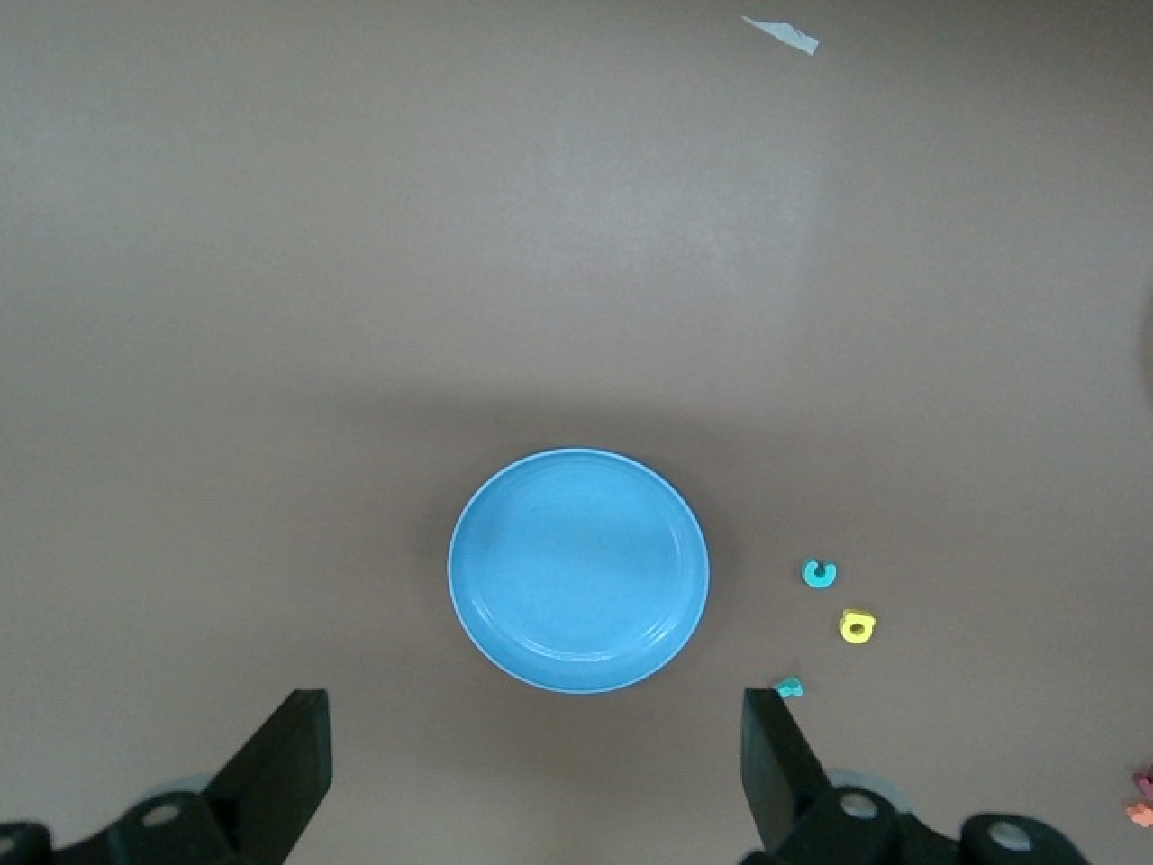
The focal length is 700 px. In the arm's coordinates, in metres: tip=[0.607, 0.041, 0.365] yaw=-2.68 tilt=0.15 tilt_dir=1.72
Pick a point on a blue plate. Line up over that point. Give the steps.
Blue plate: at (577, 570)
Where the gripper would land: (590, 410)
Offset right in the picture ≈ -0.013 m
Offset up in the picture ≈ -0.127 m
Picture right, in the arm's axes = (cos(yaw), sin(yaw)) = (cos(-2.68), sin(-2.68)) = (-0.895, -0.445)
Picture up, in the arm's axes = (-sin(yaw), cos(yaw)) = (0.445, -0.895)
Move = offset right * picture right + offset up * picture up = -0.013 * (-0.895, -0.445) + (-0.127) * (0.445, -0.895) = (-0.045, 0.119) m
Goal = tip + move = (0.607, 0.041) + (-0.045, 0.119) = (0.562, 0.160) m
Distance to move = sqrt((-0.045)^2 + 0.119^2) = 0.127 m
Lined up before moving (within 0.02 m)? 0.127 >= 0.02, so no
